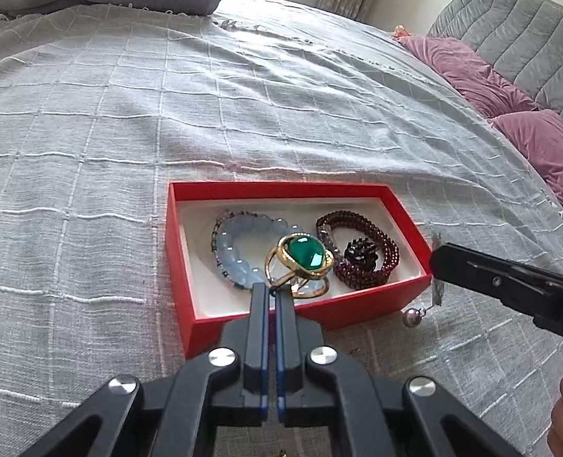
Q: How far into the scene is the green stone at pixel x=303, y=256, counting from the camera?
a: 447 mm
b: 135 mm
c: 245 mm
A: b
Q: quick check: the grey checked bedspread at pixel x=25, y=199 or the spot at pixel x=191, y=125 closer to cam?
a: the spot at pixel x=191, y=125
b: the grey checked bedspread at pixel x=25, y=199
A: b
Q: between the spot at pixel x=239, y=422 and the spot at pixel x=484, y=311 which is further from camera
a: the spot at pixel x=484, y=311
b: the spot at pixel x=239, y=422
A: a
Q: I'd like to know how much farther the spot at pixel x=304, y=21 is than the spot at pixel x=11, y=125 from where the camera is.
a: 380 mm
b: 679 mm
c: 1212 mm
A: b
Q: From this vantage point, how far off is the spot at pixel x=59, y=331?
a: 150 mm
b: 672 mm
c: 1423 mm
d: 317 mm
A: a
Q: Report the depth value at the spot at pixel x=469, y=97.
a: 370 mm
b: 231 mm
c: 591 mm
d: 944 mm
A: d
